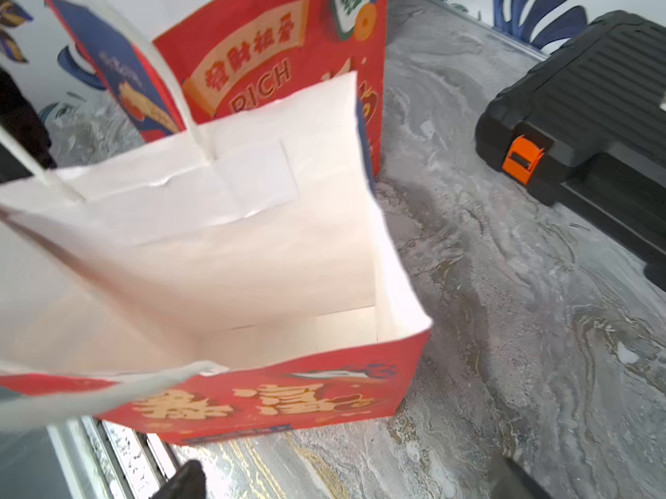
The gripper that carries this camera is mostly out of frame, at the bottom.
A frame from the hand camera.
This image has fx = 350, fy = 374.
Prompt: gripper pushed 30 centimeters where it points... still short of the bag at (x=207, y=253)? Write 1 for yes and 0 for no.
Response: 0

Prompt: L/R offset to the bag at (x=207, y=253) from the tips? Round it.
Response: left 10 centimeters

